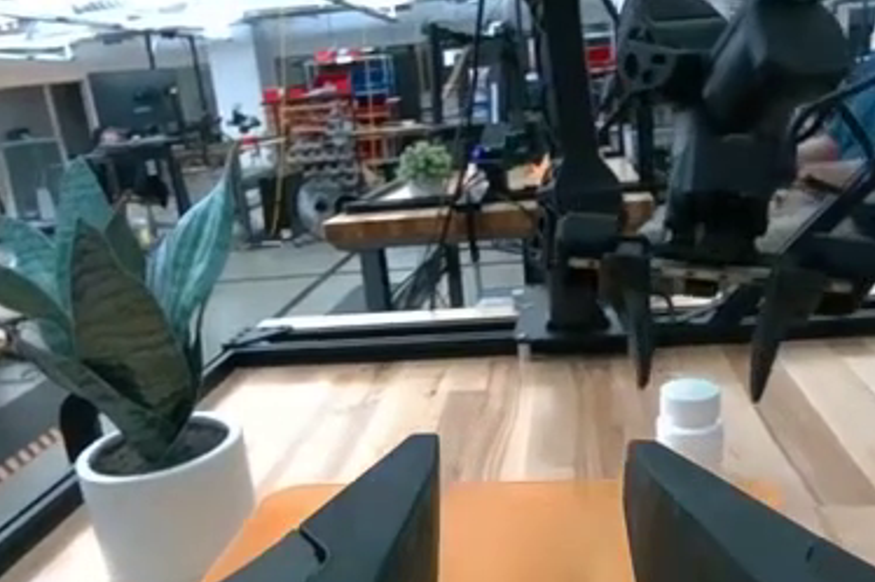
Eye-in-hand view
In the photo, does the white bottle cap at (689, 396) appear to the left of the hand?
No
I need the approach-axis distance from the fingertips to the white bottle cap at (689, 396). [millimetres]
Roughly 335 mm
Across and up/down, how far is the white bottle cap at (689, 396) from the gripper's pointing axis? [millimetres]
Right by 122 mm, then down by 133 mm
